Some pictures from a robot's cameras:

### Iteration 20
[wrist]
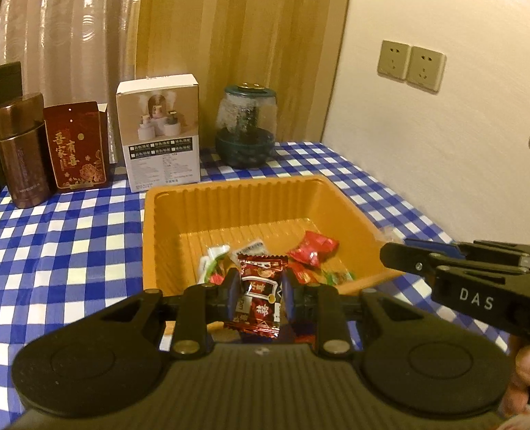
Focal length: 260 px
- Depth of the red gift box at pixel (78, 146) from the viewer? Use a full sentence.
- From the viewpoint of this photo, the red gift box at pixel (78, 146) is 33.9 cm away.

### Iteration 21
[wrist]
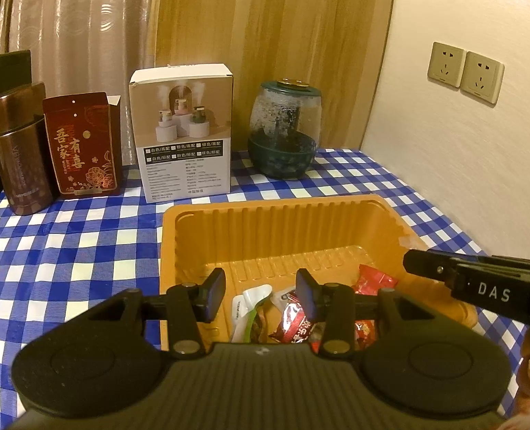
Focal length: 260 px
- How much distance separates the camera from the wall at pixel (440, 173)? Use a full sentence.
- The camera is separated from the wall at pixel (440, 173) by 43.1 cm.

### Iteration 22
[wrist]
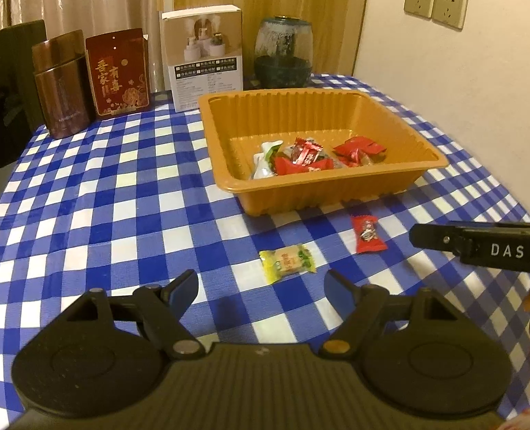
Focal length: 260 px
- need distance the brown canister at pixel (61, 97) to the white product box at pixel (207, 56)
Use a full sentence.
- The Euclidean distance from the brown canister at pixel (61, 97) to the white product box at pixel (207, 56) measures 27.1 cm.
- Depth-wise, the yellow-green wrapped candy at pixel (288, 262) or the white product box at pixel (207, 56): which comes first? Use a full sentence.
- In the comparison between the yellow-green wrapped candy at pixel (288, 262) and the white product box at pixel (207, 56), the closer to the camera is the yellow-green wrapped candy.
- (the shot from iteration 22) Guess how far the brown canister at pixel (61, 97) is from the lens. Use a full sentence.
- From where the picture was taken, the brown canister at pixel (61, 97) is about 30.2 cm away.

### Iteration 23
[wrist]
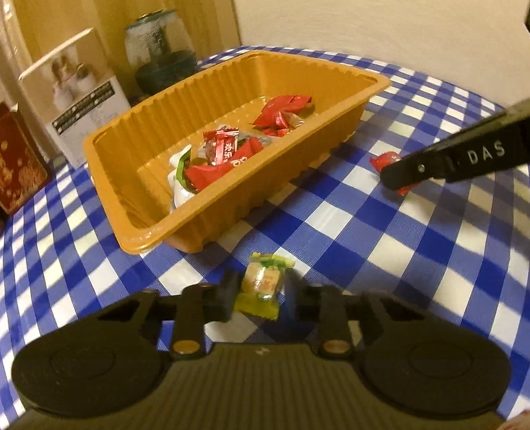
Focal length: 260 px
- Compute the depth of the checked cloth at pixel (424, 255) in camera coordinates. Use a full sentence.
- Along the camera's viewing axis, the checked cloth at pixel (424, 255) is 15.7 cm out.
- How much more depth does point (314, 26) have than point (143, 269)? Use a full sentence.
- Relative to the camera, point (314, 26) is deeper than point (143, 269) by 25.2 cm.
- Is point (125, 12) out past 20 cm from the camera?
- yep

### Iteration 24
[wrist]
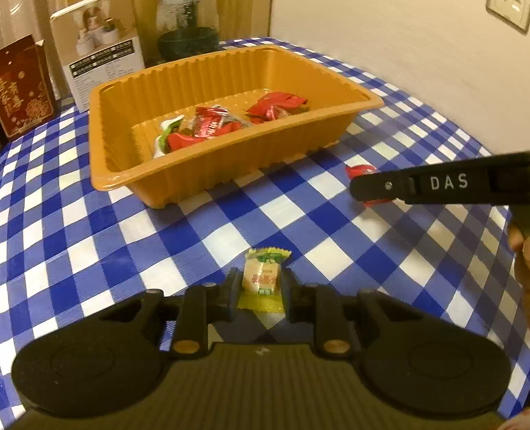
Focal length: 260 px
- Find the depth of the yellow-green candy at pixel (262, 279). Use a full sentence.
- The camera sees the yellow-green candy at pixel (262, 279) at a depth of 14.7 cm.
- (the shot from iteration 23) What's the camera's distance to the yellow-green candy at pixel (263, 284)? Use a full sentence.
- The yellow-green candy at pixel (263, 284) has a depth from the camera of 14.6 cm.
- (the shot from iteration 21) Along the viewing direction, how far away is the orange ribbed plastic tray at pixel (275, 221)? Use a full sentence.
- In camera coordinates, the orange ribbed plastic tray at pixel (275, 221) has a depth of 28.2 cm.
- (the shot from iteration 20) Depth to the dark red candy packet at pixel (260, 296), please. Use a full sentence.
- Along the camera's viewing axis, the dark red candy packet at pixel (260, 296) is 14.1 cm out.
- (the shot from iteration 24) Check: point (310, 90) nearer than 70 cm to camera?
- yep
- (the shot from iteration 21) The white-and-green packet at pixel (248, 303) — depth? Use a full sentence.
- Relative to the camera, the white-and-green packet at pixel (248, 303) sits at a depth of 21.8 cm.
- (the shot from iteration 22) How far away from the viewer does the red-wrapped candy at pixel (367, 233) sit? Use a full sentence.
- The red-wrapped candy at pixel (367, 233) appears at a camera distance of 23.6 cm.
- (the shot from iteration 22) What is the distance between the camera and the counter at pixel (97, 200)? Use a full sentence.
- The z-distance from the camera to the counter at pixel (97, 200) is 25.4 cm.
